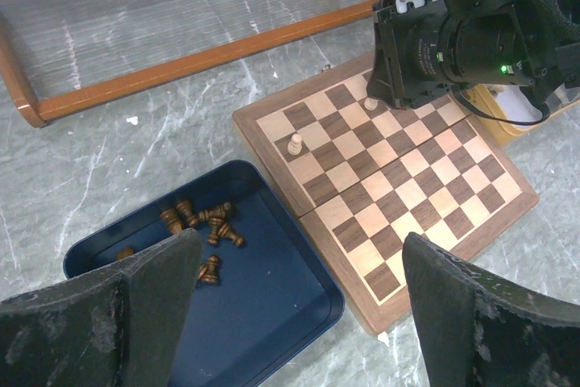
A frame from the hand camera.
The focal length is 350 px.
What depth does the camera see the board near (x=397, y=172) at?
About 415 mm.
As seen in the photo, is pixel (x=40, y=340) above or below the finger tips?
Below.
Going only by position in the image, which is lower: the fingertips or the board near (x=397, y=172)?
The fingertips.
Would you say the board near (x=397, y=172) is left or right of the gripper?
Right.
